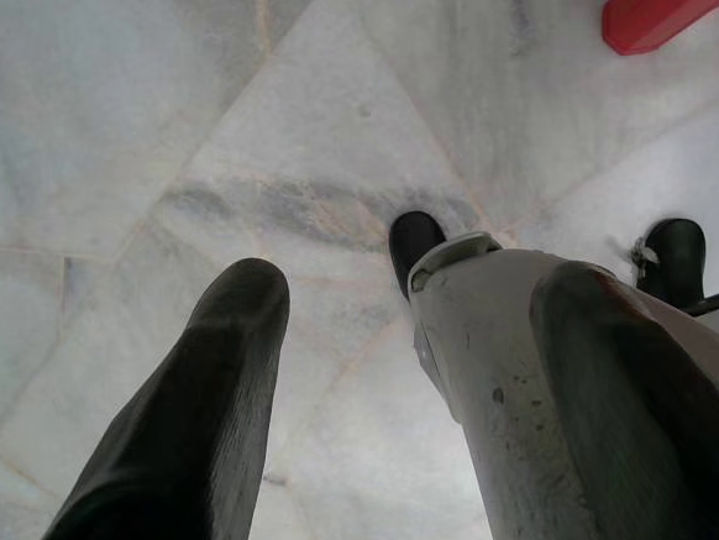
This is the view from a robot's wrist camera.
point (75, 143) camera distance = 63 cm
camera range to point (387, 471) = 65 cm
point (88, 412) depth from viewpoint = 67 cm
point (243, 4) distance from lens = 60 cm
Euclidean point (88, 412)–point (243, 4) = 56 cm
